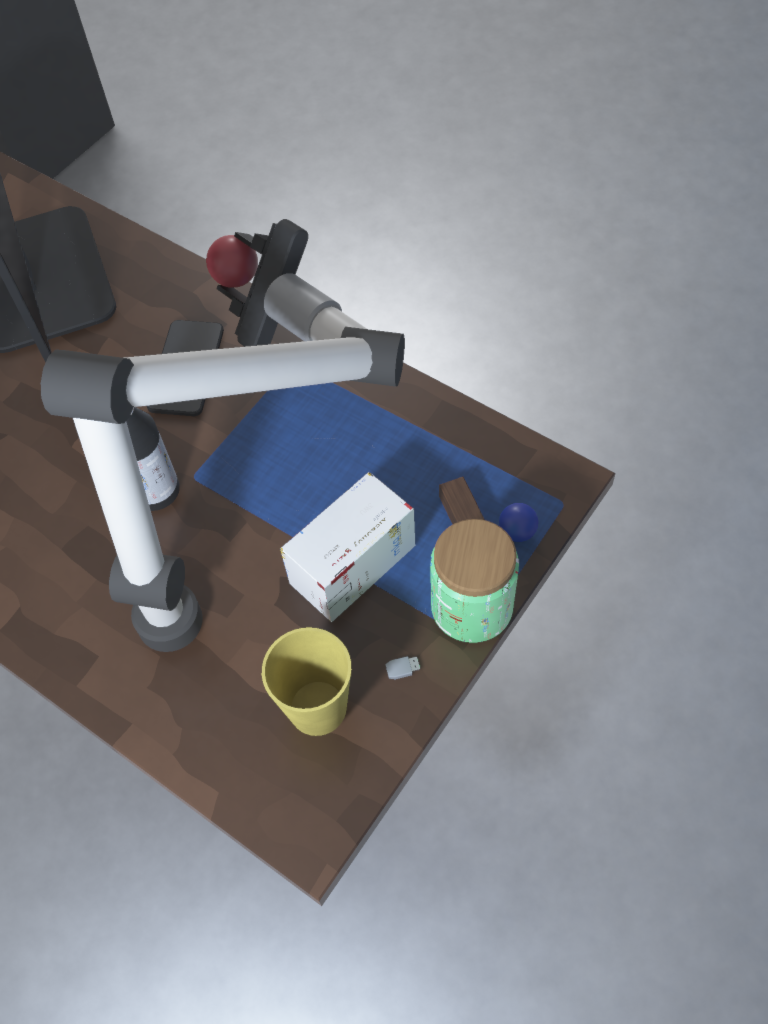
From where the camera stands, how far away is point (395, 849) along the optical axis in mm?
1619

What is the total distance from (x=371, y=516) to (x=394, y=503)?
28 millimetres

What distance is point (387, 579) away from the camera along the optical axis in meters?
1.141

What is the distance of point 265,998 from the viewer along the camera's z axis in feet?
4.990

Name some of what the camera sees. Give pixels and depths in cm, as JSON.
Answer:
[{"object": "cup", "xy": [309, 679], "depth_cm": 107.5}, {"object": "box", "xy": [349, 546], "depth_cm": 107.0}]

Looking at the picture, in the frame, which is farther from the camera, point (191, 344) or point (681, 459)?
point (681, 459)

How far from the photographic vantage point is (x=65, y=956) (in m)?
1.563

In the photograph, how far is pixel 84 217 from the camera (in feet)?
4.699

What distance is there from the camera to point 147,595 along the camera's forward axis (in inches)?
39.93

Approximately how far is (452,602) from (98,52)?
7.197 ft

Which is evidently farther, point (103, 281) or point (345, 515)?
point (103, 281)

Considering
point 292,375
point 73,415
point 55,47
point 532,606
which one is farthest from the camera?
point 55,47

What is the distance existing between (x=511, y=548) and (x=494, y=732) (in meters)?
0.764

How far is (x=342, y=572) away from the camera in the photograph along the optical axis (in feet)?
3.466

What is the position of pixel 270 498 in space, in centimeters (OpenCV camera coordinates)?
(-13.0, -1.5, 120.1)

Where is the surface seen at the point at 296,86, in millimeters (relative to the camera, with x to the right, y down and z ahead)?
(-212, -1033, 2545)

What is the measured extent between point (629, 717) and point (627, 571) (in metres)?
0.268

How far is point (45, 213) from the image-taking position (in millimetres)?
1440
